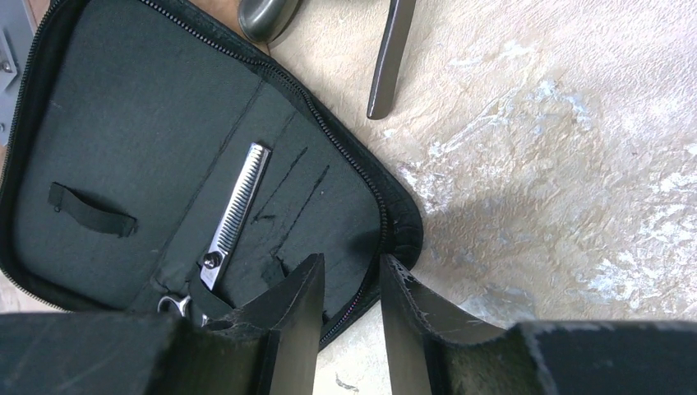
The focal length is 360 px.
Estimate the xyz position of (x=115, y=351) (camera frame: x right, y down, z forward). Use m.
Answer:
(-0.021, 0.013, 0.031)

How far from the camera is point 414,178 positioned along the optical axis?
0.15 meters

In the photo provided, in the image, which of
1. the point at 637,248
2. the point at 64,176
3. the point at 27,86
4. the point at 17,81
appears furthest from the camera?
the point at 17,81

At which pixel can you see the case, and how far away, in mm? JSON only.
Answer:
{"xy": [131, 124], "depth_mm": 169}

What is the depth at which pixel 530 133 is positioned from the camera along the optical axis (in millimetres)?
125

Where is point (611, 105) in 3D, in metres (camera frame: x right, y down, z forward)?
(0.082, -0.031, 0.113)

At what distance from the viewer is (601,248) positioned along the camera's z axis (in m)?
0.12

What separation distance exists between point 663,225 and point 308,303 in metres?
0.11

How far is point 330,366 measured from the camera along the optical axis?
181 millimetres

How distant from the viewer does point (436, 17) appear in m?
0.13

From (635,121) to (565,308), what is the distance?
0.07 metres

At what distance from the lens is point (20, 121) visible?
6.47 inches

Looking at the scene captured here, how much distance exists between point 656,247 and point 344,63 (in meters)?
0.13

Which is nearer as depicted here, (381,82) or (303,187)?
(381,82)

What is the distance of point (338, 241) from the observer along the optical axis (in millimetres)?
158

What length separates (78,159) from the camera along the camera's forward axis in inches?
7.03

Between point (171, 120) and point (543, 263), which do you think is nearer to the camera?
point (543, 263)
